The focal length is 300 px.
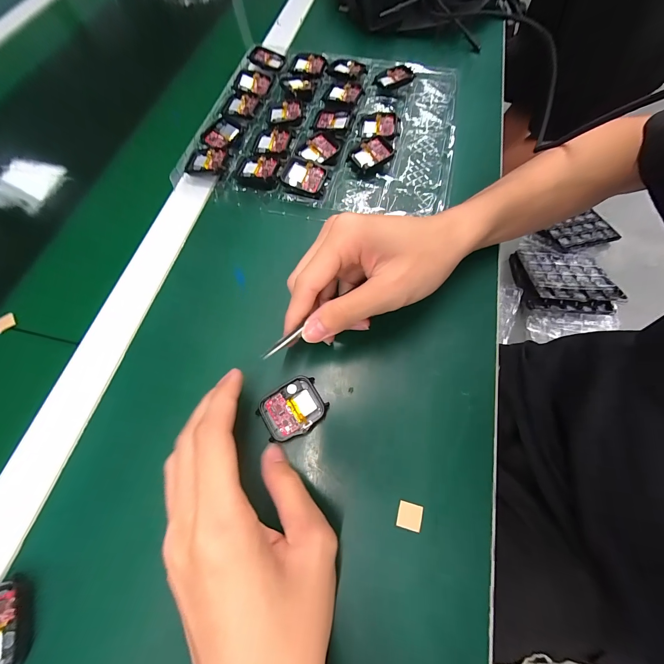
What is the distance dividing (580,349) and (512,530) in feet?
0.885

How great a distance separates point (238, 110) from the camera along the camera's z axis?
0.354m

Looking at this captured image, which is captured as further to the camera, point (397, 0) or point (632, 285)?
point (632, 285)

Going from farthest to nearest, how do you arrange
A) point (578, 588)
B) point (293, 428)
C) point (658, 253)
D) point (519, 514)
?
point (658, 253)
point (519, 514)
point (578, 588)
point (293, 428)

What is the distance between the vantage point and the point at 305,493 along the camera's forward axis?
17.6cm

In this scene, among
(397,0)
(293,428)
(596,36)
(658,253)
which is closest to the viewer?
(293,428)

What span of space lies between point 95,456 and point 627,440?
0.503 m

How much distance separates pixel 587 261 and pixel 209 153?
4.241 feet

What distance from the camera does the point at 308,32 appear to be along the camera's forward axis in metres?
0.472

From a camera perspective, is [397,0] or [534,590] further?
[397,0]

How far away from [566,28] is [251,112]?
1.899ft

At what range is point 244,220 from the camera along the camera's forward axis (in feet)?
1.013

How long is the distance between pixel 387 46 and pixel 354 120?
19.3cm

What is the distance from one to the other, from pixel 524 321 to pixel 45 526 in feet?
3.775

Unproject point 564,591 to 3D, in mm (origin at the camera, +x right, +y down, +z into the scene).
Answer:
(220, 245, 279)

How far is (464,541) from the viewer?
0.717ft

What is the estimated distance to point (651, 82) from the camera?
631 mm

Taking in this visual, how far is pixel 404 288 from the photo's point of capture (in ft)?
0.641

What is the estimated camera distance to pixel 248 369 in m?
0.298

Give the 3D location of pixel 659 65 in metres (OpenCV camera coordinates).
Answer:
(0.667, -0.544, 0.603)

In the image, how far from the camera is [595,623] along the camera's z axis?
0.277 m

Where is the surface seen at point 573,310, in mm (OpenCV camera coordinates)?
(780, -71, 956)

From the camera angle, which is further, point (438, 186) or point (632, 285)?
point (632, 285)
